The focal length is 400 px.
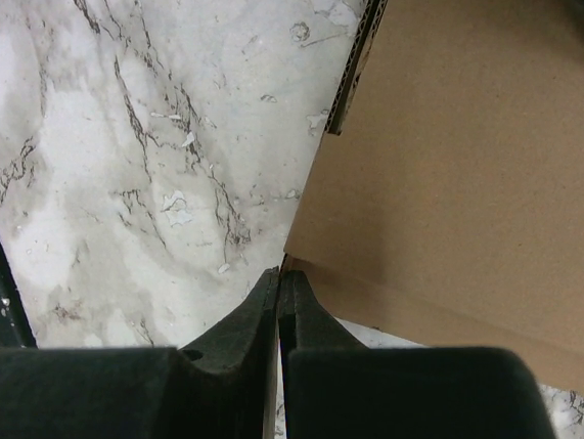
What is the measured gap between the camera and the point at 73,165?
169 millimetres

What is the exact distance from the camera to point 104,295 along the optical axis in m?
0.186

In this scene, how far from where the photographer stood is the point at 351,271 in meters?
0.130

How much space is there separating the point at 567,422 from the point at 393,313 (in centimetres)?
10.2

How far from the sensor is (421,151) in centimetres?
11.6

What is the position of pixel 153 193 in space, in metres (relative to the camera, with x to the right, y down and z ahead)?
(-0.057, -0.010, 0.167)

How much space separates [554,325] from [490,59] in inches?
3.27

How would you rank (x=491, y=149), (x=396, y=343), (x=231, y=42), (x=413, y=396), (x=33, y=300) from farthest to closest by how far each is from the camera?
(x=33, y=300) > (x=396, y=343) > (x=231, y=42) > (x=491, y=149) > (x=413, y=396)

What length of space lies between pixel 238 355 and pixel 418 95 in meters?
0.085

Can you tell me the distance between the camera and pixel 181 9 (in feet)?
0.472

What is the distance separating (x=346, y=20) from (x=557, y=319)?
119mm

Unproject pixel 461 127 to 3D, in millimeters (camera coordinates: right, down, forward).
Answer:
(48, -26, 112)

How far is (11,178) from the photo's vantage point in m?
0.175

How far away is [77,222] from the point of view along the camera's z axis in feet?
0.580

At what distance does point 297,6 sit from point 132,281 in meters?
0.132

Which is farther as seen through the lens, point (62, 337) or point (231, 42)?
point (62, 337)

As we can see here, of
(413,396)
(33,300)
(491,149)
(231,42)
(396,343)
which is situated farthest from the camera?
(33,300)

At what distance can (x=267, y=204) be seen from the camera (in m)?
0.161

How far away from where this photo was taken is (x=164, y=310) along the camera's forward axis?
0.604 ft

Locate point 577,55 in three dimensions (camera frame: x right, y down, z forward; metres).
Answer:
(0.075, -0.043, 0.104)
